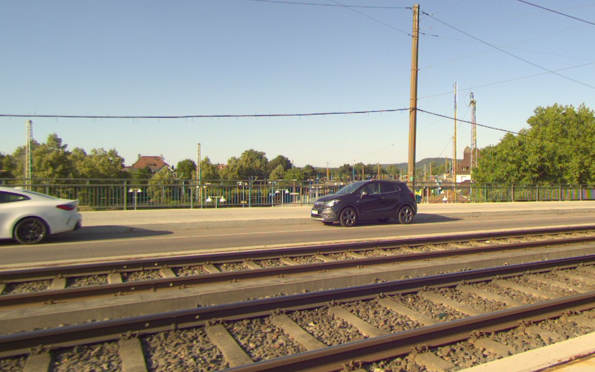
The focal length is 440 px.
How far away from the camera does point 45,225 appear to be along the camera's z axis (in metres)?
12.0

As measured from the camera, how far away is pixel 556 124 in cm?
7091

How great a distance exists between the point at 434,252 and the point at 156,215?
35.5ft

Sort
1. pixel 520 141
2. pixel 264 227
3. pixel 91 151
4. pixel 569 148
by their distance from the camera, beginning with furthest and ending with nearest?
pixel 91 151 > pixel 569 148 > pixel 520 141 > pixel 264 227

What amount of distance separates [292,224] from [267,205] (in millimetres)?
5107

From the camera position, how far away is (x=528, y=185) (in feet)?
118

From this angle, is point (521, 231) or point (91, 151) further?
point (91, 151)

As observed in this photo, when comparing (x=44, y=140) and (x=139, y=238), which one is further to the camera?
(x=44, y=140)

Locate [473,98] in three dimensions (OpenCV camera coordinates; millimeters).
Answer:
(20390, -9676, 48576)

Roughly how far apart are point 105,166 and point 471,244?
83.2 meters

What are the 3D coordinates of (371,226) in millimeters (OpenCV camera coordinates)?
(2445, 1291, 14327)

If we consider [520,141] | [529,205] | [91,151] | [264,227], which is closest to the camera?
[264,227]

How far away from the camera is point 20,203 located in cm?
1178

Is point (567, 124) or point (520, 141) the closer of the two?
point (520, 141)

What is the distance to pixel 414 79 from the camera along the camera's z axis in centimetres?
2507

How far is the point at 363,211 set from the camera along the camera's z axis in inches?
623

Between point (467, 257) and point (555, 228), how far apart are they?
623 cm

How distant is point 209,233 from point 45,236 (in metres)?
4.16

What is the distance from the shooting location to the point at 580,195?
3149cm

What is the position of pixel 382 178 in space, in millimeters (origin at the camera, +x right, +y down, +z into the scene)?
(3264, -252, 16542)

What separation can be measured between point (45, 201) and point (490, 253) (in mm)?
10767

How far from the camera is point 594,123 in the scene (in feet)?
225

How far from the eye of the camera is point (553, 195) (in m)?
30.1
